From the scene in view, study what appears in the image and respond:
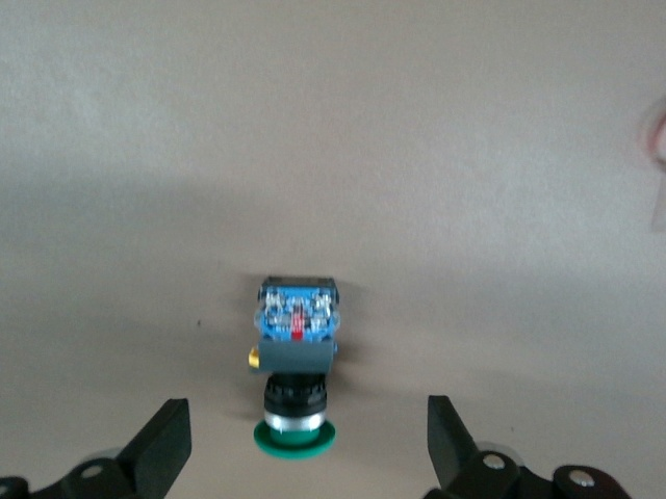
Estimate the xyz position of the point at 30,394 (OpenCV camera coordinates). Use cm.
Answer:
(-14.9, 6.9, 19.6)

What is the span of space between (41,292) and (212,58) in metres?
0.14

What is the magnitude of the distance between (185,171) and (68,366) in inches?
4.41

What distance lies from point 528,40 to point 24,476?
0.33 meters

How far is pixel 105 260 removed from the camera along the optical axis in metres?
0.19

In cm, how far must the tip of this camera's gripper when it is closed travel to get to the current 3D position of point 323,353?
2.2

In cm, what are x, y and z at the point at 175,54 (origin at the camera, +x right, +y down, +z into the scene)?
(-7.3, -9.0, 18.1)

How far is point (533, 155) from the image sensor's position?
0.650 ft

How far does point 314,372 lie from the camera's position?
0.583ft

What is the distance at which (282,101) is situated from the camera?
0.19 m

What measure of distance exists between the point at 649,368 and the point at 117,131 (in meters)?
0.30

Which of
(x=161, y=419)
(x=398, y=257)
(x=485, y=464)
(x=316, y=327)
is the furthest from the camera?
(x=398, y=257)

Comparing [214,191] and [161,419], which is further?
[214,191]

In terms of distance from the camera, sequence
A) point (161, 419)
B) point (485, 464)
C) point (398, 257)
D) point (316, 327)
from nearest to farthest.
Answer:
1. point (485, 464)
2. point (161, 419)
3. point (316, 327)
4. point (398, 257)

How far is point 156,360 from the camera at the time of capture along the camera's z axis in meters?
0.20

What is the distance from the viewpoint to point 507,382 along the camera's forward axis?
0.21 meters

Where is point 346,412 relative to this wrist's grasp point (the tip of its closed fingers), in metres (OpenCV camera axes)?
(0.015, 0.020, 0.045)

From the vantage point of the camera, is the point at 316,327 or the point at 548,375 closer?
the point at 316,327

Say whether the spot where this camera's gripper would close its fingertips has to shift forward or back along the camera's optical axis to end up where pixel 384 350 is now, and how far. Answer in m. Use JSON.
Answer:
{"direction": "forward", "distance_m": 0.042}

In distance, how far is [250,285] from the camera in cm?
19.8

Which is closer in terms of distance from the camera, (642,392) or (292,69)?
(292,69)

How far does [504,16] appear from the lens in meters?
0.19

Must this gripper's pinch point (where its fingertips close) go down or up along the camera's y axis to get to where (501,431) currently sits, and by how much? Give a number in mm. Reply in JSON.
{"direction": "down", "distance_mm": 34}

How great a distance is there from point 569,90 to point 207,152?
17.7cm

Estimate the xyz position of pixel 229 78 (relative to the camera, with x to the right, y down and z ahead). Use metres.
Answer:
(-0.049, -0.080, 0.184)

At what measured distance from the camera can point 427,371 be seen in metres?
0.21
